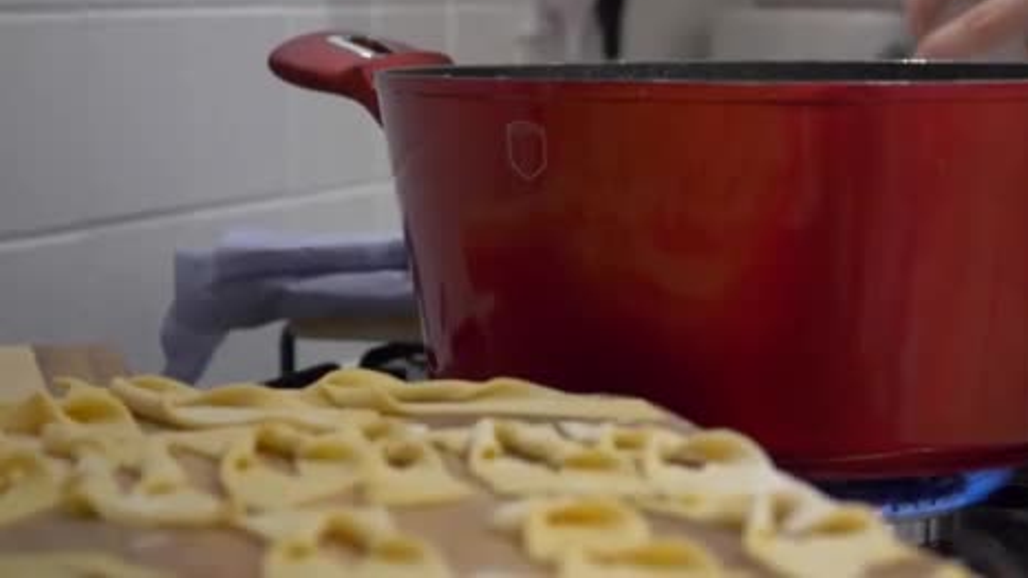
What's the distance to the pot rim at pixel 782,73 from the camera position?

Somewhere near 39.1 in.

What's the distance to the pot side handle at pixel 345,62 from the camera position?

Somewhere near 38.9 in.

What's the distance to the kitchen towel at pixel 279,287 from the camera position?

Somewhere near 43.5 in.

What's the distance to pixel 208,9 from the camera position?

Somewhere near 47.3 in.

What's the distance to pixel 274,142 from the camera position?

Somewhere near 49.5 in.

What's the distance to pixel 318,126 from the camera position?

Somewhere near 50.8 in.

